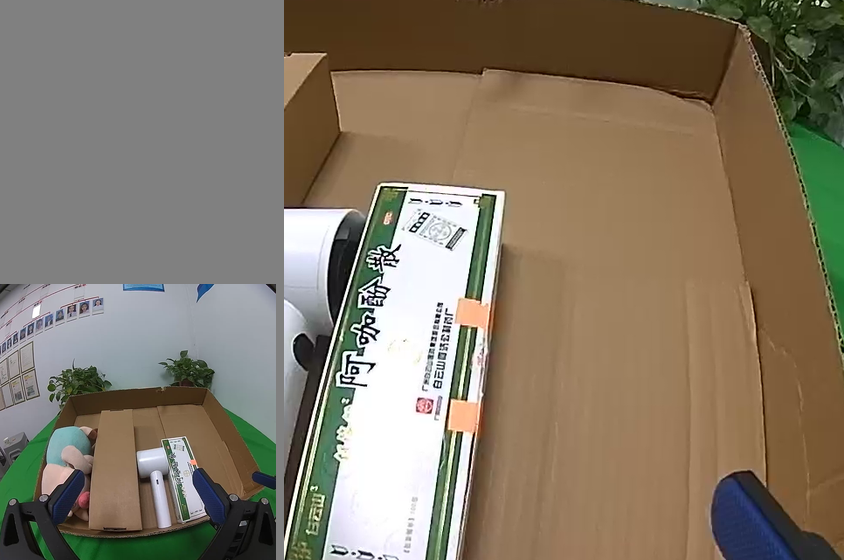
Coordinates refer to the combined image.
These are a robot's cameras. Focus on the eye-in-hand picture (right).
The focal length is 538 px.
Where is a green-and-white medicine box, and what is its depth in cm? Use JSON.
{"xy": [398, 371], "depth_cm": 20.1}
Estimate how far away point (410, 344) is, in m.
0.21
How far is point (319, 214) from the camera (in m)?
0.22
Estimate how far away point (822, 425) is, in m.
0.18
